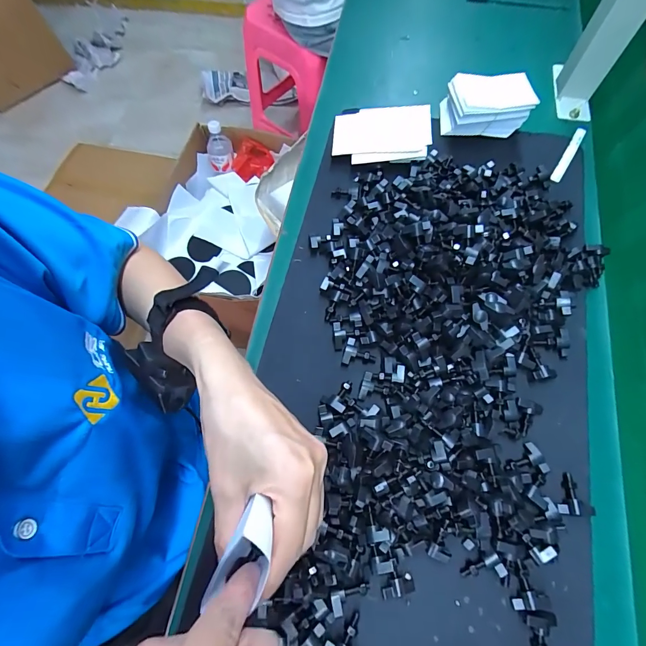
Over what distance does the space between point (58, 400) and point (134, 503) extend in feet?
0.33

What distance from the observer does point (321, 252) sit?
15.27 inches

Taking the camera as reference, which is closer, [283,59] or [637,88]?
[637,88]

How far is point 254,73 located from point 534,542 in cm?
124.4

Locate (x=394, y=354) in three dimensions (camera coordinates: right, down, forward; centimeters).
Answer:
(6.7, 2.9, 33.6)

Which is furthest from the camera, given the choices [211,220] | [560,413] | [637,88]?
[211,220]

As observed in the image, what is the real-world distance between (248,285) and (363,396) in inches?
25.26

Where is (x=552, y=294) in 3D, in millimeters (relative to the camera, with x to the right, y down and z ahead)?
(219, -27, 341)

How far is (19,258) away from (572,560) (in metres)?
0.45

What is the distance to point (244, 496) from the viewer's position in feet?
0.67

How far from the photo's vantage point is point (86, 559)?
0.732 feet

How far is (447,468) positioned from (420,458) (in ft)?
0.07

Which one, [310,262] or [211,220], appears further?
[211,220]

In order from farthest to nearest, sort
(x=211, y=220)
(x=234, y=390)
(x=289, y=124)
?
(x=289, y=124) > (x=211, y=220) > (x=234, y=390)

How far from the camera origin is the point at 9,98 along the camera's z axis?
141.4 centimetres

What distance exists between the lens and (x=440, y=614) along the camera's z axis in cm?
27.3

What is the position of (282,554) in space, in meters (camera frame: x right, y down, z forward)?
(-0.022, 0.122, 0.189)

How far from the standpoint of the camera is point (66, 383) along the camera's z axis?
0.22 meters

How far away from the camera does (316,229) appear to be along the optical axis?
1.291 feet

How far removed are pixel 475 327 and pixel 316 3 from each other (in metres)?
0.85

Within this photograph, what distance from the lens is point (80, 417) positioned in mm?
220

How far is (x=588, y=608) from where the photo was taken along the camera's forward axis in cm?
27.1

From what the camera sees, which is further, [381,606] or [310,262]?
[310,262]
